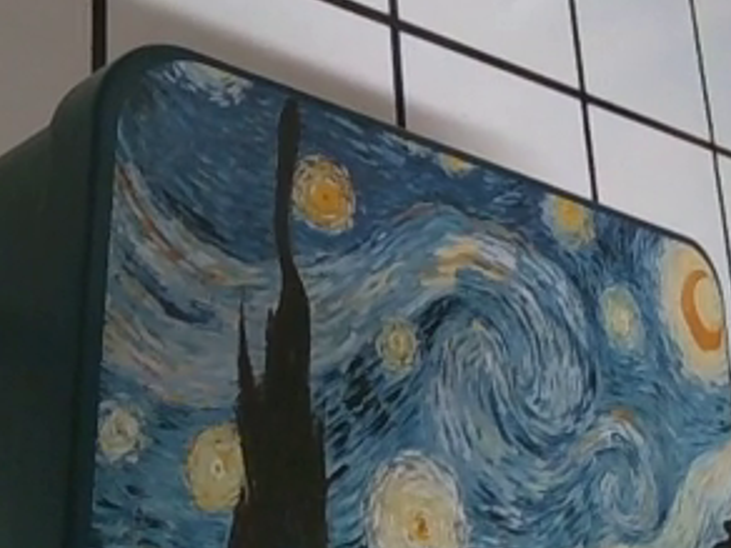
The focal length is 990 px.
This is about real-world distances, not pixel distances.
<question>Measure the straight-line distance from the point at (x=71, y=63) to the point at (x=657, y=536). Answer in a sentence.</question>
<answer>Taking depth into account, the point at (x=71, y=63) and the point at (x=657, y=536) are 16.1 cm apart.</answer>
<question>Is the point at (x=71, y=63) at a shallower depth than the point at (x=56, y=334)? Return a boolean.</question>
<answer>false</answer>
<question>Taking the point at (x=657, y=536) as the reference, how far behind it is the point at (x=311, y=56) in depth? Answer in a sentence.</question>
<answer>The point at (x=311, y=56) is farther from the camera than the point at (x=657, y=536) by 6.4 cm.</answer>
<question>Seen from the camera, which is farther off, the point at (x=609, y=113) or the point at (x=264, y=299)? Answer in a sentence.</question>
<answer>Of the point at (x=609, y=113) and the point at (x=264, y=299), the one with the larger depth is the point at (x=609, y=113).</answer>
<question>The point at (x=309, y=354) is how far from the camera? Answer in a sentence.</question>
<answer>The point at (x=309, y=354) is at a depth of 14.9 cm.</answer>
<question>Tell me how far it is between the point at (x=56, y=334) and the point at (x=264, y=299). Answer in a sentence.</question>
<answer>The vector from the point at (x=56, y=334) to the point at (x=264, y=299) has a length of 3.1 cm.</answer>
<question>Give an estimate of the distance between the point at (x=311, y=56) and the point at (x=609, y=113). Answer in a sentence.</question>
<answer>A straight line from the point at (x=311, y=56) to the point at (x=609, y=113) would be 15.2 cm long.</answer>
